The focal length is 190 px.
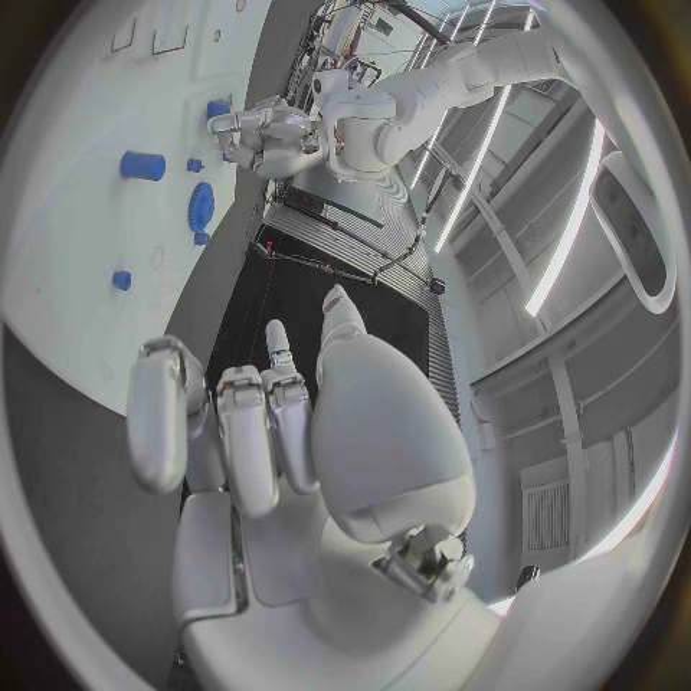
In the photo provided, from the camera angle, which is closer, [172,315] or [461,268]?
[172,315]

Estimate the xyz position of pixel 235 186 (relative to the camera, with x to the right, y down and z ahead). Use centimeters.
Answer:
(-22.0, -27.2, 32.5)

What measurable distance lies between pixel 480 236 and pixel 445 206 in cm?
101.1

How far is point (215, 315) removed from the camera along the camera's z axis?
473 mm

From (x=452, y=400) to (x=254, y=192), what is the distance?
164.6 cm

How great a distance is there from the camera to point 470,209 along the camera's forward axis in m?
2.533

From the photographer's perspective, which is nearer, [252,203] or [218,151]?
[218,151]

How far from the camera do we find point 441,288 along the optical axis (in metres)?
1.229

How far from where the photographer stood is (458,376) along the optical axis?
1685mm

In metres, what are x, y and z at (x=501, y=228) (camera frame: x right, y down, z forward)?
(2.143, -1.244, 1.845)

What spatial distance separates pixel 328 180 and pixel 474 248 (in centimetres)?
302.7

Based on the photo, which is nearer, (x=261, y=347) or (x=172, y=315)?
(x=172, y=315)

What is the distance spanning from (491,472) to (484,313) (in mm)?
1744

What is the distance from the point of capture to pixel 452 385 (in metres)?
1.443

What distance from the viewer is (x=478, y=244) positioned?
8.161 feet

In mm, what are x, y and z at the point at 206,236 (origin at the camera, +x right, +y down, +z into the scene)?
(-208, -137, 245)

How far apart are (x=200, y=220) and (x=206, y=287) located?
0.547 ft

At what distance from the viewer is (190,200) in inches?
7.41

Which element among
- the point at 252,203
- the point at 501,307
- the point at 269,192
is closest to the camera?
the point at 252,203

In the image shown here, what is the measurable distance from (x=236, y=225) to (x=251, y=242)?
24.3 cm

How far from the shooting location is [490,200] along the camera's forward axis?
2314mm

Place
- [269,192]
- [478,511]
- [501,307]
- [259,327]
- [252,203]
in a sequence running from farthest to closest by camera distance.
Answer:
[501,307] → [478,511] → [259,327] → [269,192] → [252,203]

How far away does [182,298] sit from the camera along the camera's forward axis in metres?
0.251
